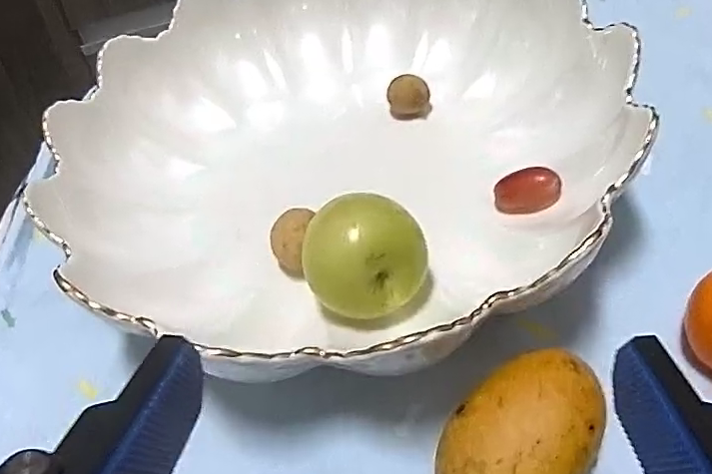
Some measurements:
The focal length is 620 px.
**Which way along the image's horizontal axis does the white scalloped bowl located at x=240, y=116 need to go to meet the green apple? Reply with left or right.**
right

**If you start at the green apple and move toward the white scalloped bowl located at x=240, y=116 in the picture, do you go down or up?**
up

**Horizontal direction for moving the red oblong fruit located at x=533, y=188 to the white scalloped bowl located at x=240, y=116? (left/right)**
left

**Does moving the white scalloped bowl located at x=240, y=116 to where the green apple is mean moving it farther from the camera or closer to the camera?**
closer

